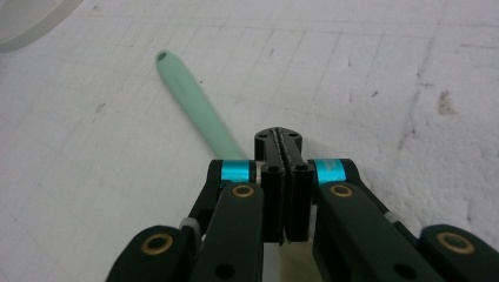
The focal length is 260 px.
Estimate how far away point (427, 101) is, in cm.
10.0
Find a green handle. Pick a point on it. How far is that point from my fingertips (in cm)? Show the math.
Where the fingertips would meet: pixel (270, 155), depth ≈ 11.2 cm
Green handle: pixel (179, 80), depth ≈ 15.9 cm
Ahead = object depth − fingertip depth = 15.9 − 11.2 = 4.7 cm
Right of the fingertips ≈ -5.2 cm
Down from the fingertips ≈ -4.4 cm
Distance = √(ahead² + right² + down²) = √(4.7² + (-5.2)² + (-4.4)²) = 8.3 cm
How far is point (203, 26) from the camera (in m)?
0.175
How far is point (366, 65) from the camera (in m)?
0.116
